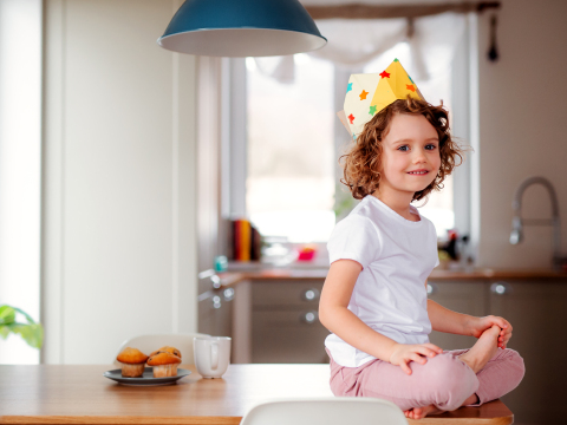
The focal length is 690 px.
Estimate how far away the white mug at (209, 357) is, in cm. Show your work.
Opposite edges: (211, 336), (211, 378)
Physical size ≈ 9.6 cm
Size in pixels = 378 - 336 = 42 px
Distance = focal length * physical size / size in pixels = 690 * 9.6 / 42 = 157.7 cm
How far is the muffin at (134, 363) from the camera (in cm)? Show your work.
Opposite edges: (116, 358), (148, 358)
Physical size ≈ 7.2 cm
Size in pixels = 148 - 116 = 32 px
Distance = focal length * physical size / size in pixels = 690 * 7.2 / 32 = 155.2 cm
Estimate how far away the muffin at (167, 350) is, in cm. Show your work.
Opposite edges: (149, 354), (181, 355)
Physical size ≈ 7.6 cm
Size in pixels = sqrt((181 - 149)^2 + (355 - 354)^2) = 32 px
Distance = focal length * physical size / size in pixels = 690 * 7.6 / 32 = 163.9 cm
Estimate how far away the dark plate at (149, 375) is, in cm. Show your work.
Opposite edges: (103, 374), (189, 374)
Physical size ≈ 19.0 cm
Size in pixels = 189 - 103 = 86 px
Distance = focal length * physical size / size in pixels = 690 * 19.0 / 86 = 152.4 cm
